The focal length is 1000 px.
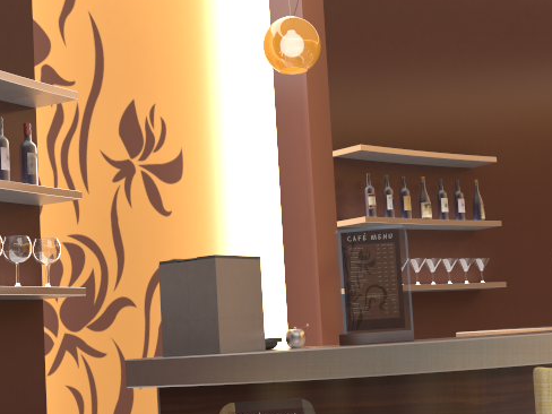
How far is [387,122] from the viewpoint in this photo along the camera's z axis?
21.9 feet

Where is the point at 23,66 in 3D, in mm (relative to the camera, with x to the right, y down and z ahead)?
(-1128, -630, 4635)

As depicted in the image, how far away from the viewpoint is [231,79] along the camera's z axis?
683cm

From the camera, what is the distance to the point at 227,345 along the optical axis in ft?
11.4

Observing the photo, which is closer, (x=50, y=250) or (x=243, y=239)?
(x=50, y=250)

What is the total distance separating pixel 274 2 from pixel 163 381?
485 cm

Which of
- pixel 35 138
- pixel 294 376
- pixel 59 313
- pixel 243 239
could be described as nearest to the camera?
pixel 294 376

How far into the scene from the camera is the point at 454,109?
23.1 ft

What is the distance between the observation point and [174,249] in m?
6.25

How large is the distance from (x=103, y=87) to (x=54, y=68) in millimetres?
341

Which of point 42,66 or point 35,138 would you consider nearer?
point 35,138

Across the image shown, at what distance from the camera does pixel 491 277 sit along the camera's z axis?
7021 millimetres

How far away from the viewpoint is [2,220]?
14.5ft

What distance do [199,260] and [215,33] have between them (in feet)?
11.5

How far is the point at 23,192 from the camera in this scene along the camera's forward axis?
422 centimetres

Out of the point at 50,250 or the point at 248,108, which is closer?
the point at 50,250

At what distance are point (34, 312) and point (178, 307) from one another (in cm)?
118

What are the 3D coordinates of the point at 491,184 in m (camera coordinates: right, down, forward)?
(1.55, -0.16, 7.14)

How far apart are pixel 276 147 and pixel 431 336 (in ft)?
5.61

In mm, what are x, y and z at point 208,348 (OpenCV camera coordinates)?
(-230, 490, 3474)

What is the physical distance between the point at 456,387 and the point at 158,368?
101cm

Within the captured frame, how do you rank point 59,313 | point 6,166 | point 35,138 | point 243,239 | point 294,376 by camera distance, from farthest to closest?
point 243,239
point 59,313
point 35,138
point 6,166
point 294,376

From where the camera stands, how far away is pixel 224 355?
3310 millimetres
